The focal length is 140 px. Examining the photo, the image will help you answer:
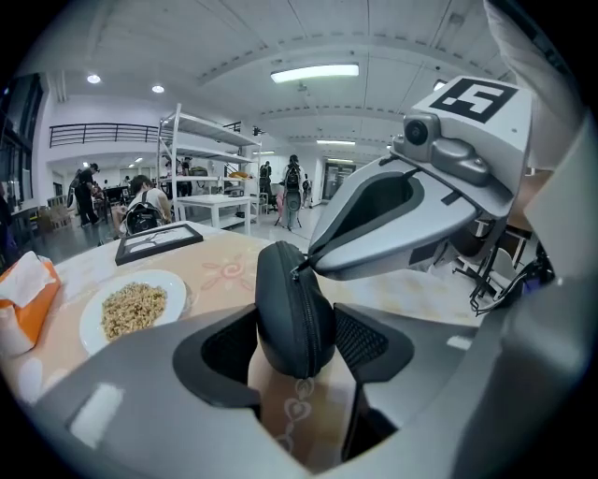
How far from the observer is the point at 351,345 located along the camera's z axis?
0.079 m

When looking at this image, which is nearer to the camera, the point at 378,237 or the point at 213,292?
the point at 378,237

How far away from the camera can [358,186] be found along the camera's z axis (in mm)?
99

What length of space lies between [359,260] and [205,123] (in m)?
2.452

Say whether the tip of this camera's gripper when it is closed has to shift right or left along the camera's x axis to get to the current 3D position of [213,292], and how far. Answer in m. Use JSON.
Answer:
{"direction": "left", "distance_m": 0.116}

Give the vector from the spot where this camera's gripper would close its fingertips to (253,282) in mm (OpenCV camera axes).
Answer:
(-67, 15, 89)

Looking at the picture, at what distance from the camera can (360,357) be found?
0.069 metres

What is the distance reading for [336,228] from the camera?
0.295ft

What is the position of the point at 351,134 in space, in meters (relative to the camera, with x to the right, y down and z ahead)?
(1.670, -2.923, 3.372)

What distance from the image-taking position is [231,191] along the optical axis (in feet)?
8.908

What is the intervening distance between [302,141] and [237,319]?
17.278ft

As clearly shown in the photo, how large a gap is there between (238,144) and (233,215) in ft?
5.134

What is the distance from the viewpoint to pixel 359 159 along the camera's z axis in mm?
4245

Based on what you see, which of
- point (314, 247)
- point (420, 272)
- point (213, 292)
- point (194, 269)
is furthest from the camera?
point (420, 272)

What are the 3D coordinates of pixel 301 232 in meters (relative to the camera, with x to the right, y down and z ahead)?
(0.156, -0.069, 2.881)

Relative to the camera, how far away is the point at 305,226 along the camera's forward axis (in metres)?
3.250

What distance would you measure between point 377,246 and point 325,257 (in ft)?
0.097

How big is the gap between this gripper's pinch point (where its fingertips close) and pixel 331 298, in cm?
8.5

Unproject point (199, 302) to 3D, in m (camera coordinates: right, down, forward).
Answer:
(-0.117, 0.083, 0.146)

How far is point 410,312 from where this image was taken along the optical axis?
144 mm

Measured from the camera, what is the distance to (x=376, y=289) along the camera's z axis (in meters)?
0.195

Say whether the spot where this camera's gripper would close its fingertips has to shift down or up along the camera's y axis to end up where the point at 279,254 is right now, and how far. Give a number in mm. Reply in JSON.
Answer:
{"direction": "up", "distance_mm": 37}

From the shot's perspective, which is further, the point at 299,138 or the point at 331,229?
the point at 299,138

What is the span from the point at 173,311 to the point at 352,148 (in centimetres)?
541.4

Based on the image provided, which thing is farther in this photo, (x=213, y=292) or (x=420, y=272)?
(x=420, y=272)

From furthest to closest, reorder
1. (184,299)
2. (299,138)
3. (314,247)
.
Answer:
(299,138) > (184,299) > (314,247)

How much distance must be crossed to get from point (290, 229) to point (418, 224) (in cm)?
292.1
